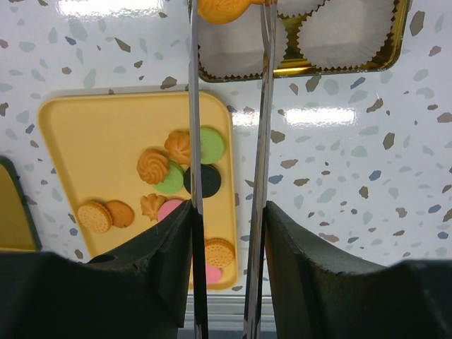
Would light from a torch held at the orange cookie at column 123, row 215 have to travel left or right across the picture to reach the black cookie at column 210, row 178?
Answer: Right
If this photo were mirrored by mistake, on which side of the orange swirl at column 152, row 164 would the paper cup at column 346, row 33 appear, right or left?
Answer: Left
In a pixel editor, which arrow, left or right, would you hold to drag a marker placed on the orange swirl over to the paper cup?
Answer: Right
